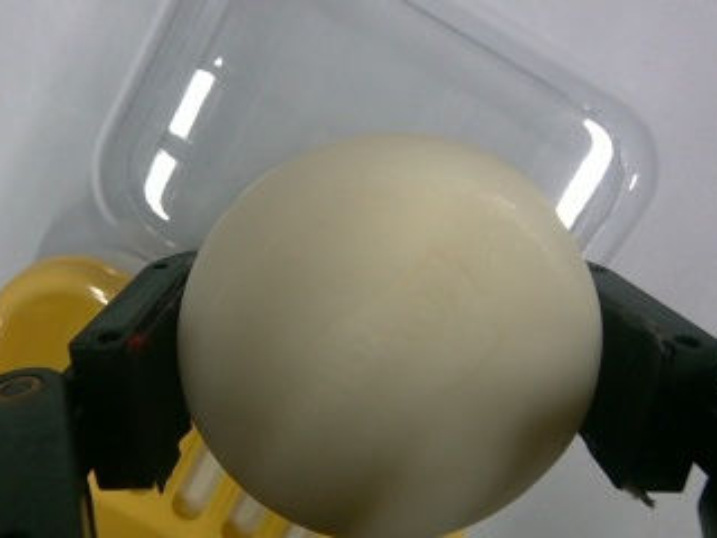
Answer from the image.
The point at [664, 243]: more than 280 mm from the lens or not? no
Kindly provide the distance between the point at [646, 68] and the point at [532, 436]. 115 mm
Relative to the camera, is the point at [209, 128] nearer than the cream ball at pixel [390, 337]? no
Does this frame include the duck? no
